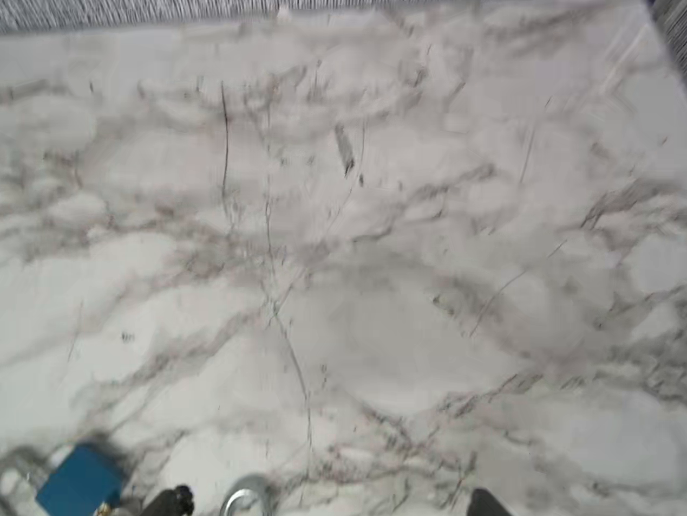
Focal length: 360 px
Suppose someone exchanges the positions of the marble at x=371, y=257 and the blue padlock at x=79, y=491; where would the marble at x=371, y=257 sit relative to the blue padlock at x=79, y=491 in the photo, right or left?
Left.
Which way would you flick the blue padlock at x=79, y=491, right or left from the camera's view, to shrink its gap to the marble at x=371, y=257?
Right.
